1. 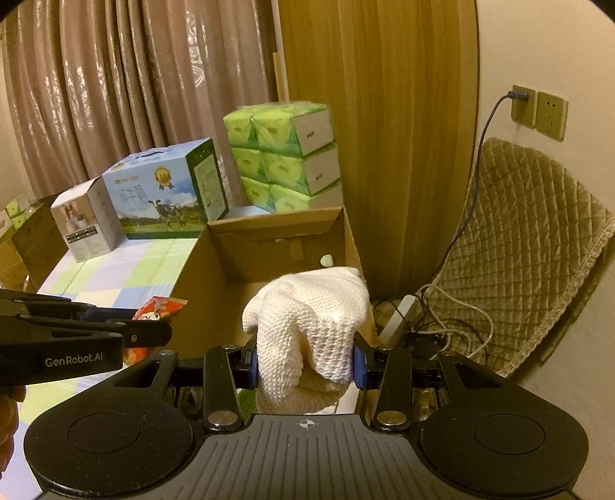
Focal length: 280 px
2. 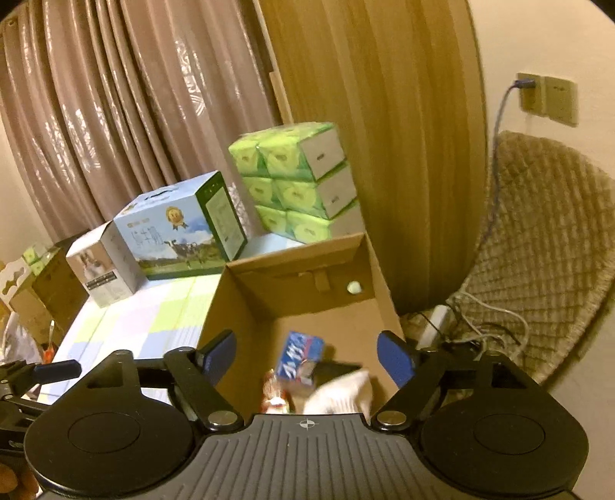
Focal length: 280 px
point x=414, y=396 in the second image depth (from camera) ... 6.4 centimetres.
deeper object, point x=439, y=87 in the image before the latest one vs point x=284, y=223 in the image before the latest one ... Point x=439, y=87 in the image before the latest one.
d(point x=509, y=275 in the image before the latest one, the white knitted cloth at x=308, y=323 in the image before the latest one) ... 59.4 centimetres.
